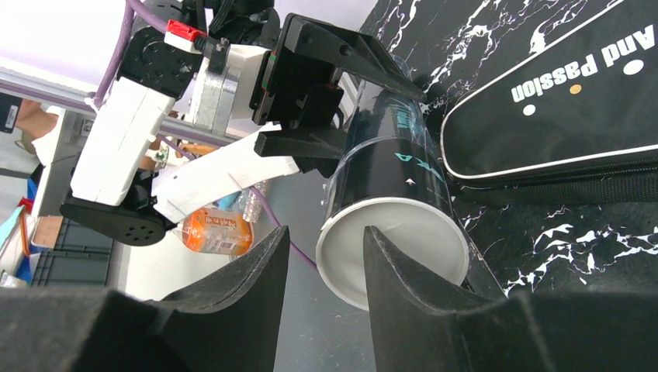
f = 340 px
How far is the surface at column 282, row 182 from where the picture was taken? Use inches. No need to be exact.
approx. 30 in
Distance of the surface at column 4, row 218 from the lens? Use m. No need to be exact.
approx. 2.25 m
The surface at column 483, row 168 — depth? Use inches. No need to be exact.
approx. 13 in
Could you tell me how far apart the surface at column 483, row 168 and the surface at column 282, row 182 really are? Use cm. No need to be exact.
approx. 49 cm
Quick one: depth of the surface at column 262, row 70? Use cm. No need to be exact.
approx. 26 cm
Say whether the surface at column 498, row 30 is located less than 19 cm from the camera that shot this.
no
